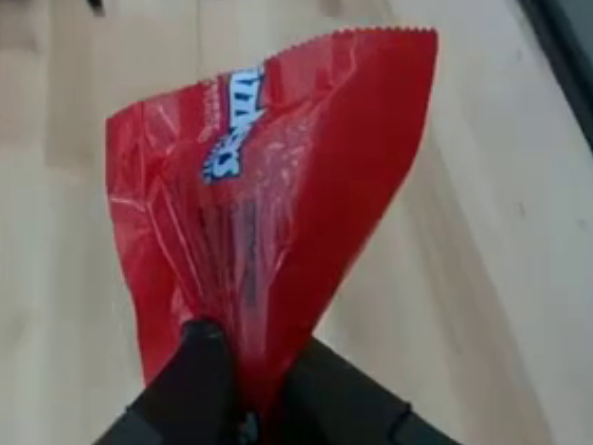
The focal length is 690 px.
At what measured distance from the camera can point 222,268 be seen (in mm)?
98

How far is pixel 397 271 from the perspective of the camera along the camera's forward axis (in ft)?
1.059

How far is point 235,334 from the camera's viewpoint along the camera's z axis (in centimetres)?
9.5

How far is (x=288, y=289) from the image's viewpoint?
93mm

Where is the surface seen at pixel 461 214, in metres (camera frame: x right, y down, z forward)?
(0.076, -0.004, 0.340)

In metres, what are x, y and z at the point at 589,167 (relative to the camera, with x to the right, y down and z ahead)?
(0.138, -0.026, 0.355)

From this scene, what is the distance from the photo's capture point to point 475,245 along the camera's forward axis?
1.086ft

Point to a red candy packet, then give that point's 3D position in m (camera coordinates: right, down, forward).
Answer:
(275, 184), at (-0.003, -0.005, 0.094)

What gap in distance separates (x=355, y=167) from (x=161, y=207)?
33 mm

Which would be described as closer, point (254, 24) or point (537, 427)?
point (537, 427)

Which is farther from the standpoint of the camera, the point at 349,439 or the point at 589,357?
the point at 589,357

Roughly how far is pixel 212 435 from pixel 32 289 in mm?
272

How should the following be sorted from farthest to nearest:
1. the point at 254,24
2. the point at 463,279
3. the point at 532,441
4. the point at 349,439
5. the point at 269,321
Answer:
the point at 254,24
the point at 463,279
the point at 532,441
the point at 269,321
the point at 349,439

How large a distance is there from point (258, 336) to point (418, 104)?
3.9 cm

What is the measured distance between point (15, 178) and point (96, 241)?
0.063 m

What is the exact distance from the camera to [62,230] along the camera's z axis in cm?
33.0

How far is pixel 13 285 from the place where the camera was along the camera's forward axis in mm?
313

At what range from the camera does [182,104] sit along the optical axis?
111 mm
